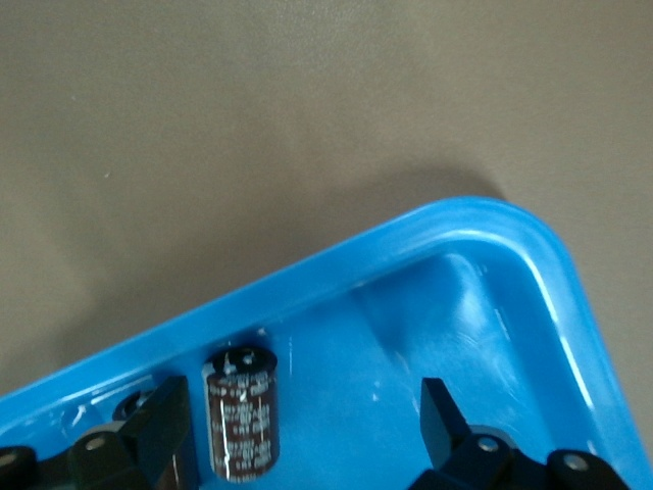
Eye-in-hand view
From where this photo was taken, how far away is the capacitor at (243, 425)?
0.151 meters.

The spot at pixel (298, 179) — depth?
0.156 meters.

Find the depth of the spot at pixel (361, 110).
0.148 meters.

Guess how far the spot at pixel (183, 156) is from the lens.
0.159 meters.

For the spot at pixel (475, 157) and the spot at pixel (170, 249), which is farther from the camera?
The spot at pixel (170, 249).

